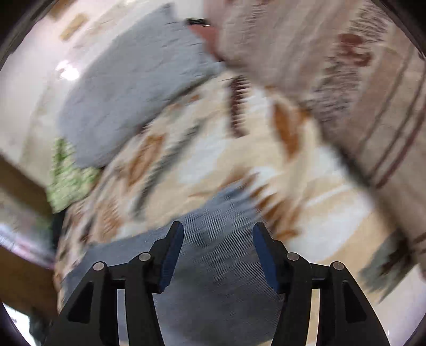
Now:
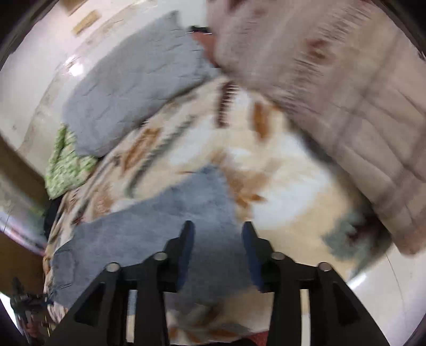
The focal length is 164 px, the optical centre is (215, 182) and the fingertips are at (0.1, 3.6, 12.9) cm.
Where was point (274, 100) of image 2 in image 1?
[299, 102]
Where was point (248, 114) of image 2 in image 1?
[268, 118]
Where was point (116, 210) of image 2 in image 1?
[126, 234]
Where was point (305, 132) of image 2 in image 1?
[340, 146]
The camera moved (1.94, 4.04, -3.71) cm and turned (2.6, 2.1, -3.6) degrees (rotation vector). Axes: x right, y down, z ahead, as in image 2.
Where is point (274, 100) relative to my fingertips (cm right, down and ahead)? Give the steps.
Match in image 1: (299, 102)
Lens distortion: too large to triangulate
Estimated depth ≈ 23.8 cm
Right of the camera ≈ 9.8 cm
Down from the camera ≈ -13.7 cm
From the fingertips = (right, down, depth) - fingertips = (9.8, -13.7, 23.8) - (0.1, 3.6, 12.9) = (9.7, -17.3, 10.9) cm
Between the fingers? no
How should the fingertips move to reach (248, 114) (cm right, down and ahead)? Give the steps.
Match in image 1: (268, 118)
Lens distortion: too large to triangulate
Estimated depth ≈ 27.6 cm
Right of the camera ≈ 5.9 cm
Down from the camera ≈ -12.3 cm
From the fingertips = (right, down, depth) - fingertips = (5.9, -12.3, 27.6) - (0.1, 3.6, 12.9) = (5.8, -15.9, 14.7) cm
Between the fingers? no
